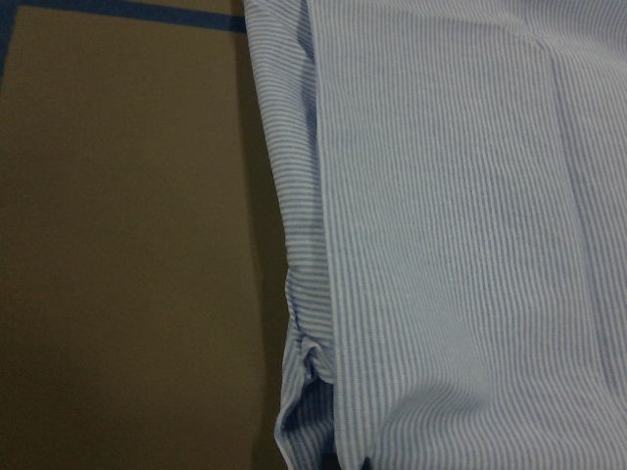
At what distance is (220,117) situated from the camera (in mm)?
206

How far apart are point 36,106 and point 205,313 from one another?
11.3 cm

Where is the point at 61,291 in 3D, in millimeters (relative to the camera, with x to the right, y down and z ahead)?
(-94, 20, 169)

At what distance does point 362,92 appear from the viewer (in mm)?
214

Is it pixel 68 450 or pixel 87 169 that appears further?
pixel 87 169

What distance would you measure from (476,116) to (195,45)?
140 mm

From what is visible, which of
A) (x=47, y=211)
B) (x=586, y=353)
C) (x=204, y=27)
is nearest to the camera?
(x=47, y=211)

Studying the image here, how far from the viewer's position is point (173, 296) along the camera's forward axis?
0.18m

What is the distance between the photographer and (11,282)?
16.6 cm

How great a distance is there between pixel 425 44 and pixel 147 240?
166 millimetres

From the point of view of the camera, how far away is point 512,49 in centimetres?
24.4

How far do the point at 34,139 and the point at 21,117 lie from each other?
0.01 m

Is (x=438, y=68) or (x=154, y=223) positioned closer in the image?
(x=154, y=223)

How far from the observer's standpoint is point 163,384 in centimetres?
16.6

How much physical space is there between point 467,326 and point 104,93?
0.18 m

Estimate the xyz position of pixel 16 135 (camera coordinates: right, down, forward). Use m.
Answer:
(-0.121, -0.041, 0.184)

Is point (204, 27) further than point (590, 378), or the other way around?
point (204, 27)

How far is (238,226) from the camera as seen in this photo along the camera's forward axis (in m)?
0.19

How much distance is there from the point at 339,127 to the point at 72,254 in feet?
0.40

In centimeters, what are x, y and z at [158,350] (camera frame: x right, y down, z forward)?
(-5.8, 4.2, 17.0)

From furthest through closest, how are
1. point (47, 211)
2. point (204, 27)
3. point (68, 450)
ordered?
point (204, 27) → point (47, 211) → point (68, 450)

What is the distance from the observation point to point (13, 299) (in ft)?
0.54

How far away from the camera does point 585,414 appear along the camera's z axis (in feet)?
0.61
